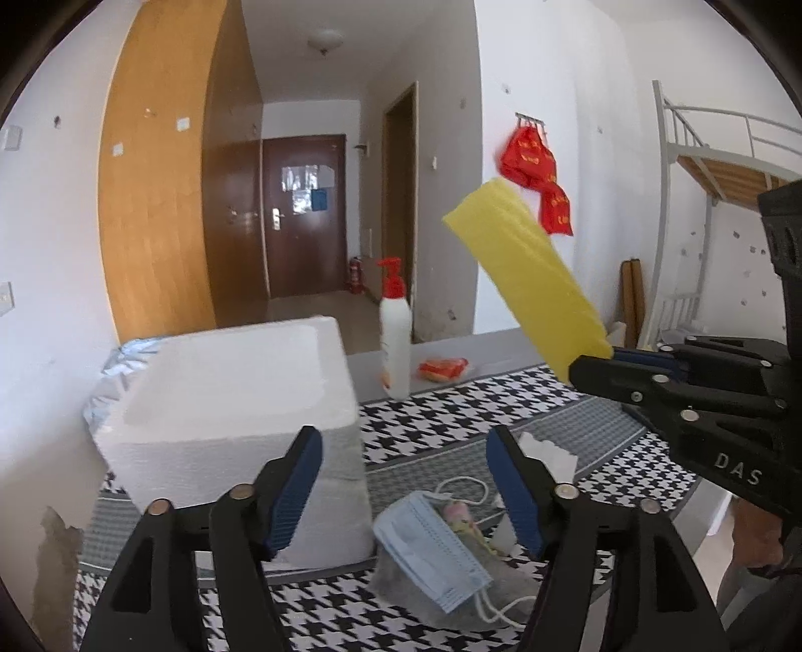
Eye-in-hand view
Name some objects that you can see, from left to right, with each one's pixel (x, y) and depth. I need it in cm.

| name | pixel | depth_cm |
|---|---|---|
| brown door | [305, 206] | 330.4 |
| white foam box | [323, 426] | 15.0 |
| red fire extinguisher | [356, 286] | 372.2 |
| white pump bottle | [395, 311] | 40.1 |
| brown door | [400, 168] | 244.7 |
| blue face mask | [419, 540] | 18.1 |
| red snack packet | [436, 370] | 49.2 |
| red bag | [526, 161] | 116.1 |
| white tissue | [561, 464] | 30.5 |

